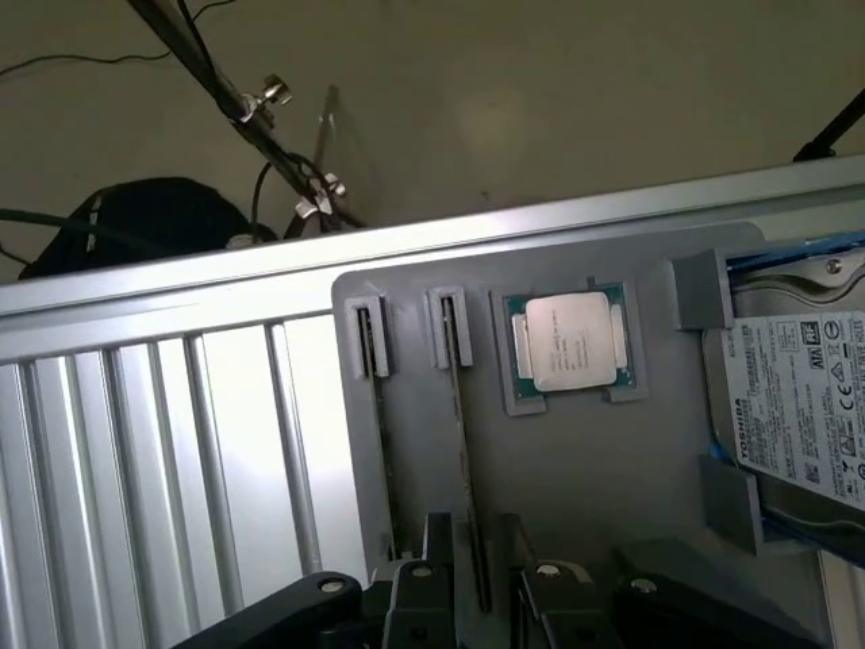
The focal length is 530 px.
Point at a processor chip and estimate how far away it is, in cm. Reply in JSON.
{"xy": [569, 342], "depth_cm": 23.6}
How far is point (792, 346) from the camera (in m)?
0.183
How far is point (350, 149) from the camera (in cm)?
111.3
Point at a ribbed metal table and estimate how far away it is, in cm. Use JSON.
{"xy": [177, 460], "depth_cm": 25.3}
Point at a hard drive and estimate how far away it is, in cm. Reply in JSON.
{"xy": [798, 392], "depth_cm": 18.4}
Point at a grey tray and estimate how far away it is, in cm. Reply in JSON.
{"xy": [580, 475], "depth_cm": 24.8}
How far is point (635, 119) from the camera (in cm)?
113.2
